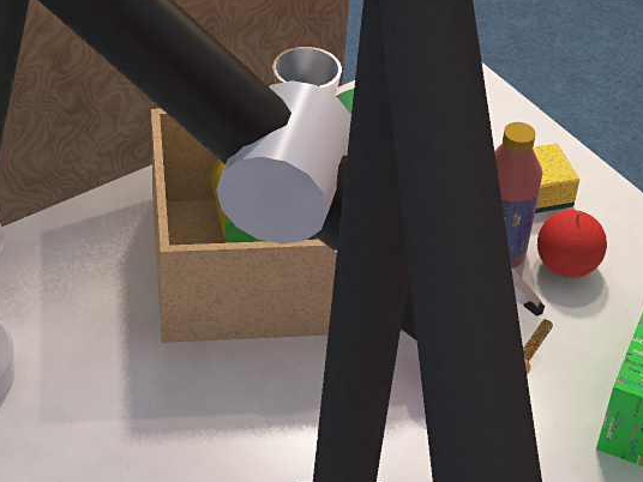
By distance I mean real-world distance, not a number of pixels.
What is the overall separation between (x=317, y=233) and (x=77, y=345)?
40.1cm

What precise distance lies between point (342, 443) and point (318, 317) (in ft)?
1.392

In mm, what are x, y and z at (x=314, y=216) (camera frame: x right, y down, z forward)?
(-5, -18, 1170)

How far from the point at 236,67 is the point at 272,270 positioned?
35.2cm

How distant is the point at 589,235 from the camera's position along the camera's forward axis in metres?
1.584

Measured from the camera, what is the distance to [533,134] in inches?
60.47

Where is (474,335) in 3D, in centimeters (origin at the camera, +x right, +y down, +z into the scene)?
(6.5, 4.0, 68.8)

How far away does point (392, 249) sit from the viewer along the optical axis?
3.149 feet

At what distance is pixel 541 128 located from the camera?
1788mm

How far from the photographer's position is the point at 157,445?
4.727ft

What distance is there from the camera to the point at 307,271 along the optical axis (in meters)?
1.485

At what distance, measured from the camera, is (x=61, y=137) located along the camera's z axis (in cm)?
190.7

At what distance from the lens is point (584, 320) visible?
1582 millimetres

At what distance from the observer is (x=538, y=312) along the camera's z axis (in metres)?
1.297

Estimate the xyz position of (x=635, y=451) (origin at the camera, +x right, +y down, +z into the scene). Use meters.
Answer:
(0.278, 0.187, 1.448)
